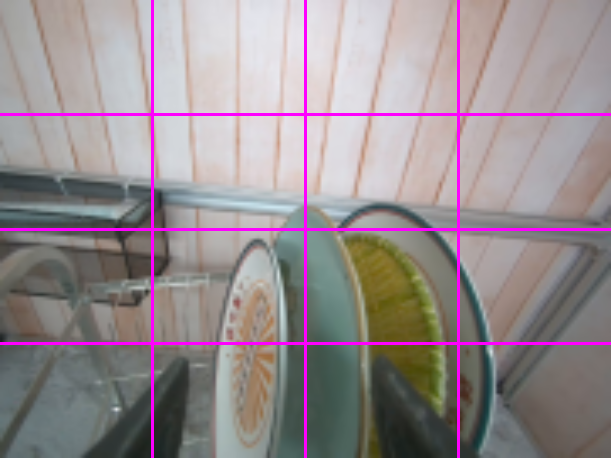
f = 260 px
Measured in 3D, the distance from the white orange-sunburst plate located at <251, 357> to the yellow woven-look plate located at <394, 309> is 11.7 centimeters.
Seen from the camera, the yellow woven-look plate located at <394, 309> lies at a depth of 19.8 centimeters.
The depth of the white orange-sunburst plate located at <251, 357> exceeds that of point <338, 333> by 6.0 centimeters.
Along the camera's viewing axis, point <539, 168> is 45.3 centimeters out.
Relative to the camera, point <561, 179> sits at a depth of 46.0 centimeters.
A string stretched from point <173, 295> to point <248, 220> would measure 24.3 centimeters.
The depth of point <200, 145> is 41.0 centimeters.
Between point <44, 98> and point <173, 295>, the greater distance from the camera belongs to point <173, 295>.
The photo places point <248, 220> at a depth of 47.1 centimeters.
